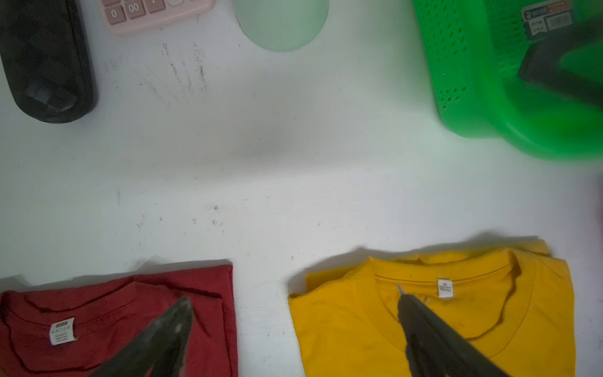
How much distance lies between the point at (129, 354) and the point at (490, 68), point to point? (Unit: centimetres) roughly 24.3 centimeters
In this picture, how far from the camera is the point at (448, 248)? (Unit: centimetres) It's 23.1 centimeters away.
How far is the point at (490, 68) from where the picture was taken? (Unit: centimetres) Maybe 15.0 centimeters.
What's the distance from my viewpoint to the point at (129, 354)? (Unit: centimetres) The depth is 6.4 centimeters.
Looking at this photo, is the point at (472, 232) farther from the camera than the point at (445, 17)? Yep
